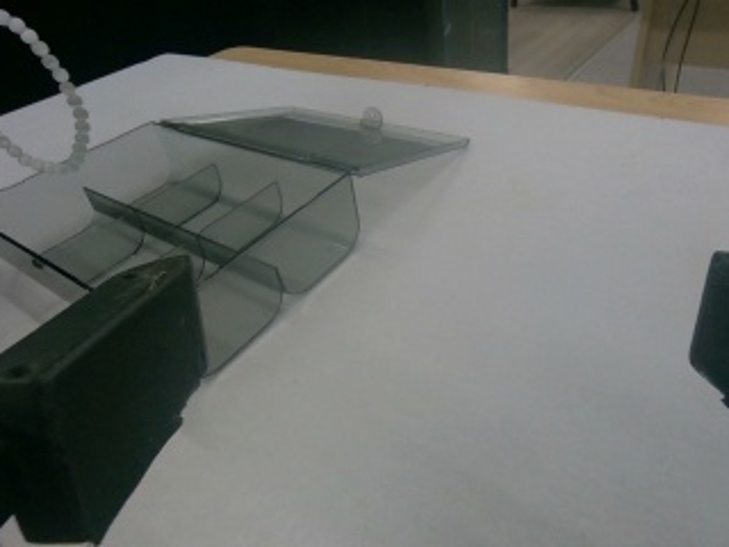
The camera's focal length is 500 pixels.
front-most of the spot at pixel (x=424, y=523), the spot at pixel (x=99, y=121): The spot at pixel (x=424, y=523).
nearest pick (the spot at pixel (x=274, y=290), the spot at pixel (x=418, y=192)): The spot at pixel (x=274, y=290).
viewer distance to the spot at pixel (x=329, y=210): 24.9 cm.
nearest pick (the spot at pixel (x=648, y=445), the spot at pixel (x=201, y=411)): The spot at pixel (x=648, y=445).
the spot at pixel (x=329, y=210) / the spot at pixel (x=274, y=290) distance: 4.8 cm.
